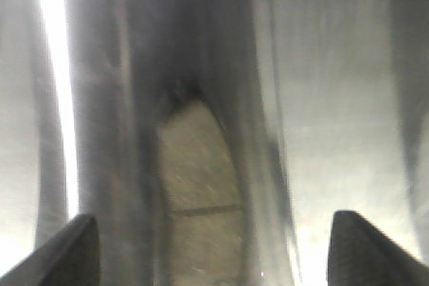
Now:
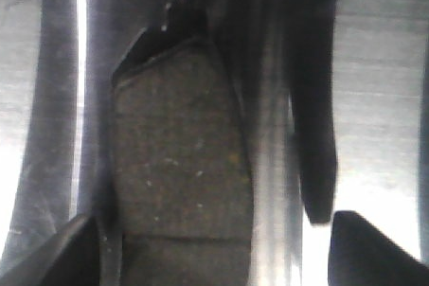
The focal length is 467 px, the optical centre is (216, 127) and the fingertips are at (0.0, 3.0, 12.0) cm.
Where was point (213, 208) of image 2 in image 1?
[217, 188]
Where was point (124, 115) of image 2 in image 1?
[164, 141]
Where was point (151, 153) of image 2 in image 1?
[179, 161]
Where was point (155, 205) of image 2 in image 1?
[184, 191]
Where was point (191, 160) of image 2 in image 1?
[202, 161]
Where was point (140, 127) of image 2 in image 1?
[173, 147]
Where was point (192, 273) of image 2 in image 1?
[210, 231]
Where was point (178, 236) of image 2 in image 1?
[198, 208]
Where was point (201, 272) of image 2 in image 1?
[215, 230]
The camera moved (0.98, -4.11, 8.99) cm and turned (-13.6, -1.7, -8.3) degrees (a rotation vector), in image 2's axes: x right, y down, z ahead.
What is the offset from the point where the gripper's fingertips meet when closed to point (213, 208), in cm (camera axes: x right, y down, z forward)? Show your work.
In image 1: (217, 188)
Lens distortion: small
Without the rotation = (217, 188) rotated by (13.6, 1.7, 8.3) degrees = (230, 78)
Shift in y = 78 - 208 = -130 px
Pixels from centre = 78 - 127 = -49 px
Depth = (focal length * move down - pixels from centre * move ahead) / shift = (467 * (-4.11) - (-49) * 8.99) / (-130) = (-1919.37 - (-440.51)) / (-130) = -1478.86 / (-130) = 11.4 cm
Right of the camera = (x - centre x) * depth / focal length = (213 - 216) * 11.4 / 467 = -0.1 cm
Down from the camera = (y - centre y) * depth / focal length = (208 - 127) * 11.4 / 467 = 2.0 cm
From the fingertips = (right, down, depth) - fingertips = (-0.1, 2.0, 11.4) - (0.0, 3.0, 12.0) = (-0.1, -1.0, -0.6) cm
Would closing now pinch that exact spot? maybe
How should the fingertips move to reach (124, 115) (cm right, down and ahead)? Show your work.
In image 1: (164, 141)
Lens distortion: small
Without the rotation = (164, 141) rotated by (13.6, 1.7, 8.3) degrees = (184, 22)
Shift in y = 22 - 115 = -93 px
Pixels from centre = 22 - 127 = -105 px
Depth = (focal length * move down - pixels from centre * move ahead) / shift = (467 * (-4.11) - (-105) * 8.99) / (-93) = (-1919.37 - (-943.95)) / (-93) = -975.42 / (-93) = 10.5 cm
Right of the camera = (x - centre x) * depth / focal length = (124 - 216) * 10.5 / 467 = -2.1 cm
Down from the camera = (y - centre y) * depth / focal length = (115 - 127) * 10.5 / 467 = -0.3 cm
From the fingertips = (right, down, depth) - fingertips = (-2.1, -0.3, 10.5) - (0.0, 3.0, 12.0) = (-2.1, -3.3, -1.5) cm
Would closing now pinch that exact spot? no
